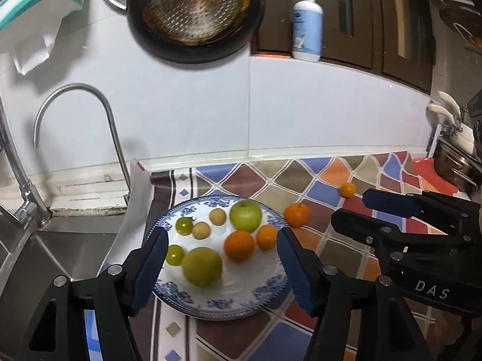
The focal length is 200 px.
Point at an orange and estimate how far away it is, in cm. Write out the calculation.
Pixel: (238, 246)
Endpoints: (228, 257), (250, 234)
Size in the image = sqrt((250 - 228)**2 + (257 - 234)**2) = 32 px
Physical size ~ 4.1 cm
Distance = focal length * physical size / size in the image = 200 * 4.1 / 32 = 25.6 cm
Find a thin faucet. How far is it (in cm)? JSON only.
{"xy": [76, 86], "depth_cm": 19.0}
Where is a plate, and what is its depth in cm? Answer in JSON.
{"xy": [249, 285], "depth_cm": 22.4}
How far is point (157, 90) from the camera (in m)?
0.331
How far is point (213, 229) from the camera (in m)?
0.311
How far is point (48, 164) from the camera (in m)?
0.369
